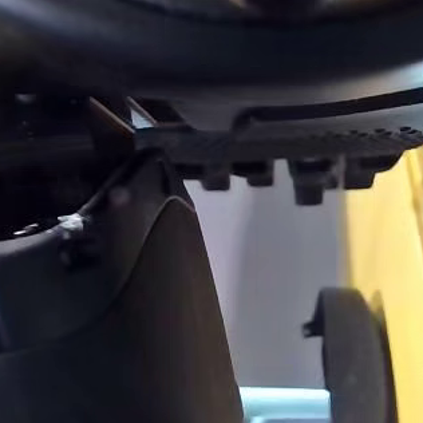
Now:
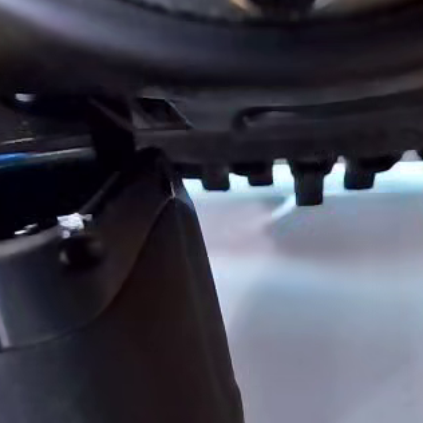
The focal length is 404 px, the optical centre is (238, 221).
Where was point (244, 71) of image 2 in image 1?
on the gripper
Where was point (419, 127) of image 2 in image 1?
on the gripper
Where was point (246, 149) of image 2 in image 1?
on the gripper
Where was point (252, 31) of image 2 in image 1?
on the gripper
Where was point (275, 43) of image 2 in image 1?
on the gripper
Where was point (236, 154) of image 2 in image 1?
on the gripper
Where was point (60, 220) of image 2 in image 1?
on the gripper
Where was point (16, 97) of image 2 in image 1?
on the gripper
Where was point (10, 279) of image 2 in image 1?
on the gripper
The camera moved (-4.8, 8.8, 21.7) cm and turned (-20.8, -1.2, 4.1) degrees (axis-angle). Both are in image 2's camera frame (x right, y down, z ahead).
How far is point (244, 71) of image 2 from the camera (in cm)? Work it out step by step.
In image 1: it moves with the camera, so can't triangulate
Estimated depth ~ 6.3 cm
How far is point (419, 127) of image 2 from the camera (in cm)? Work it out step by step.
In image 1: it moves with the camera, so can't triangulate
Estimated depth ~ 8.2 cm
